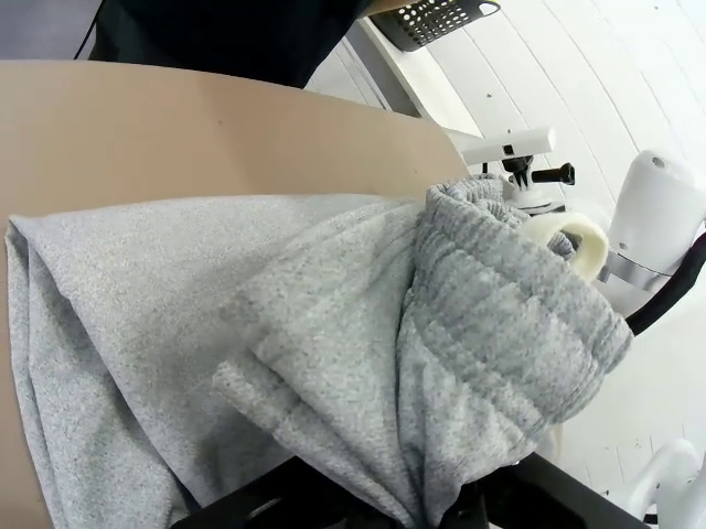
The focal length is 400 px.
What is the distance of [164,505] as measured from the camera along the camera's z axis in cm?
11.7

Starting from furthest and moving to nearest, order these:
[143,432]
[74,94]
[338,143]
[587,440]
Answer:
[587,440], [338,143], [74,94], [143,432]

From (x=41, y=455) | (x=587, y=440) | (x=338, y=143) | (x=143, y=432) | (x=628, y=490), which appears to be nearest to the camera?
(x=41, y=455)

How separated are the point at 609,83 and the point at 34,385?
6.080 feet

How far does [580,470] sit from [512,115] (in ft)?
5.82

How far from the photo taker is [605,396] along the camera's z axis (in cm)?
153.1

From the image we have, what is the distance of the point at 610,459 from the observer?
1.57m

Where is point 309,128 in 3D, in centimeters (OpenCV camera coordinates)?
(-3.4, -11.4, 30.8)

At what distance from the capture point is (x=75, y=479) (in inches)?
3.81

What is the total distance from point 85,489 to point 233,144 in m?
0.20

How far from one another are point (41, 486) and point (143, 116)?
0.18 m

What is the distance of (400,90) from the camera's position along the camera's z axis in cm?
72.3

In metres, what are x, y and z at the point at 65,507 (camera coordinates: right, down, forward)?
(-0.094, 0.078, 0.089)

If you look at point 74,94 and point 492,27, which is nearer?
point 74,94

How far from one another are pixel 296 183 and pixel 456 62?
5.162 ft

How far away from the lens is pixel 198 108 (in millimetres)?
217

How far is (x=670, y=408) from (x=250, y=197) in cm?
206.3

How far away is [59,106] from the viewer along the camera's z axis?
0.14 meters

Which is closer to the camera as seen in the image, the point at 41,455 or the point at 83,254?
the point at 41,455

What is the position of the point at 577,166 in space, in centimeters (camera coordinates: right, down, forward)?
(93.8, -42.9, 144.2)

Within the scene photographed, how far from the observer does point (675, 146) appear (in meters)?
1.23

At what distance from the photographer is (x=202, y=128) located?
0.21 meters

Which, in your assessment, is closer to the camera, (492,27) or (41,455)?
(41,455)
